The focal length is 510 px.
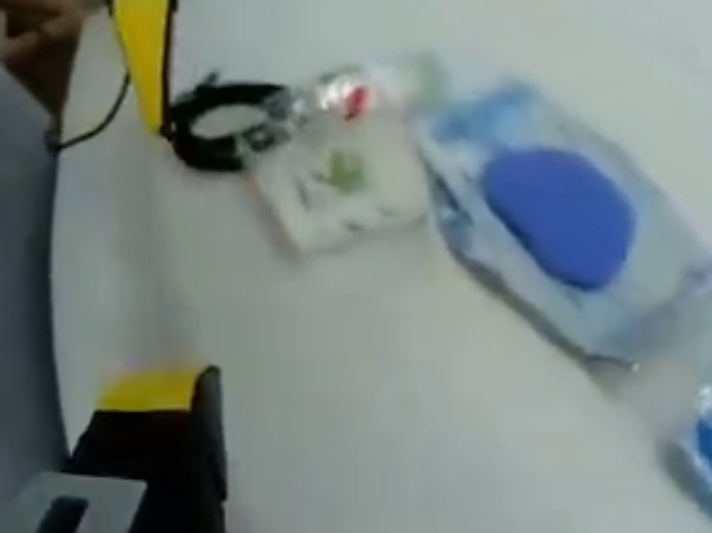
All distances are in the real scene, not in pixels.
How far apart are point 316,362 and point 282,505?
80 millimetres

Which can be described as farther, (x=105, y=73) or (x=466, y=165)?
(x=105, y=73)

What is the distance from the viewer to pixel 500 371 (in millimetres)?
252

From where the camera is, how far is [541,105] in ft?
1.103

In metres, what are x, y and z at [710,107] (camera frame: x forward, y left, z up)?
(0.338, -0.292, 0.125)

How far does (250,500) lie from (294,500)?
2.2 cm

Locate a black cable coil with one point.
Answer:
[219, 122]

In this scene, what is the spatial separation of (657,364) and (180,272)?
0.285m

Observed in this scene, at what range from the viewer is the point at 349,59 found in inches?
17.50

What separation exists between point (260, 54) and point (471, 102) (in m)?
0.243

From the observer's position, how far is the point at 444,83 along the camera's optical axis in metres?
0.363

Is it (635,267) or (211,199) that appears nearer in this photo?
(635,267)

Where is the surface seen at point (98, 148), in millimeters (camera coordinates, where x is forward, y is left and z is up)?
(417, 239, 88)

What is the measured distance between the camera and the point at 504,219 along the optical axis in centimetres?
30.0

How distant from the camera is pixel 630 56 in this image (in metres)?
0.394

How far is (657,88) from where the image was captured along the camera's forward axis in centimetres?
36.3

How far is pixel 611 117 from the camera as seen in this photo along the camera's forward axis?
0.350m

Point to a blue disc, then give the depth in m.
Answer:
(563, 214), 0.289 m

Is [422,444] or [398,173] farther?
[398,173]
